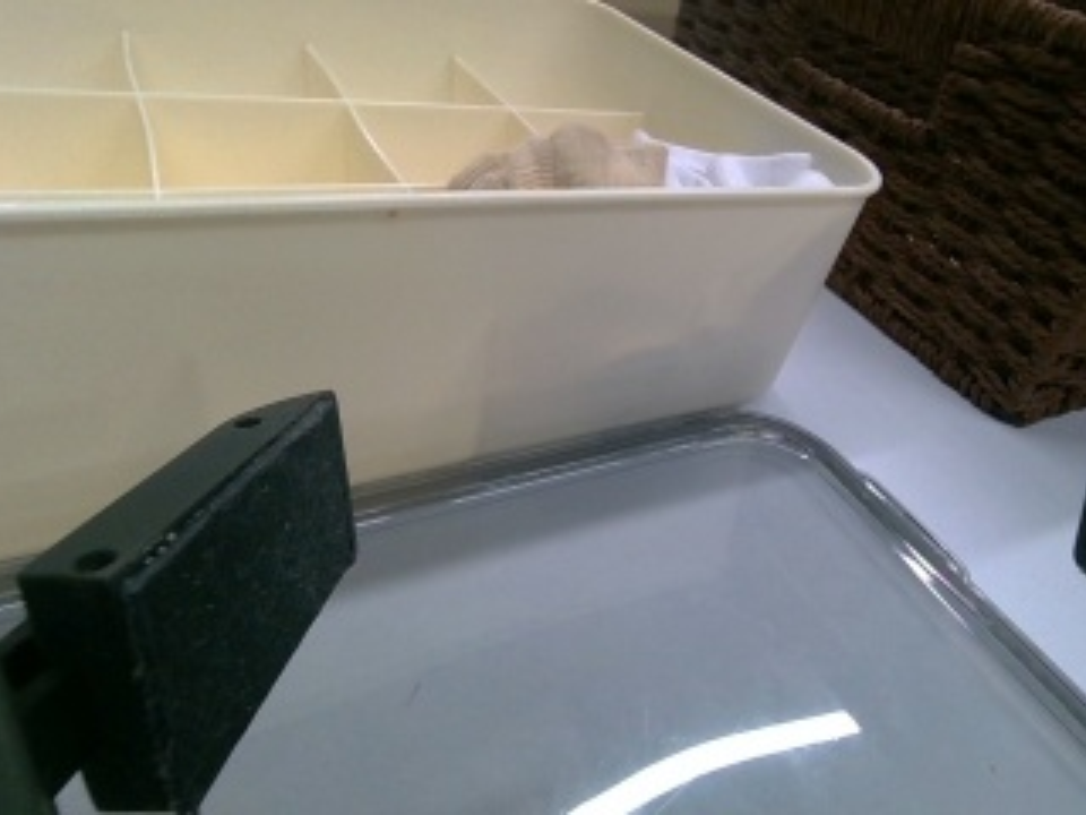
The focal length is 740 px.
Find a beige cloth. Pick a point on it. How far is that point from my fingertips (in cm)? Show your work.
Where the fingertips would meet: pixel (704, 449), depth ≈ 11.2 cm
Beige cloth: pixel (571, 161), depth ≈ 17.5 cm
Ahead = object depth - fingertip depth = 17.5 - 11.2 = 6.3 cm
Right of the fingertips ≈ -2.5 cm
Down from the fingertips ≈ -6.5 cm
Straight-line distance = sqrt(ahead^2 + right^2 + down^2) = sqrt(6.3^2 + (-2.5)^2 + (-6.5)^2) = 9.4 cm
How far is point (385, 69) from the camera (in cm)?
29.2
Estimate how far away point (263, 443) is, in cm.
7.4
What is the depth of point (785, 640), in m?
0.17
